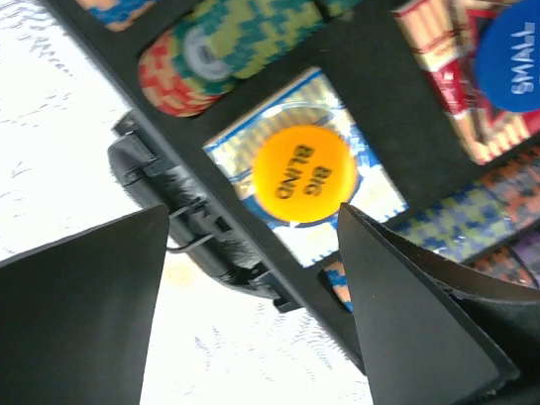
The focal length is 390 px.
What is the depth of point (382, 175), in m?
0.197
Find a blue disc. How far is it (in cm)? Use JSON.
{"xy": [526, 52], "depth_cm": 16.2}
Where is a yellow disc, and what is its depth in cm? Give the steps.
Position in the image: (303, 169)
Edge pixels: (253, 173), (356, 173)
Apparent span = 356 - 253 = 103 px
Physical span ≈ 4.8 cm
Distance = focal length · physical span / apparent span = 390 · 4.8 / 103 = 18.2 cm
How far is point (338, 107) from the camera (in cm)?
18.2
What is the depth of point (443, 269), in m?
0.084
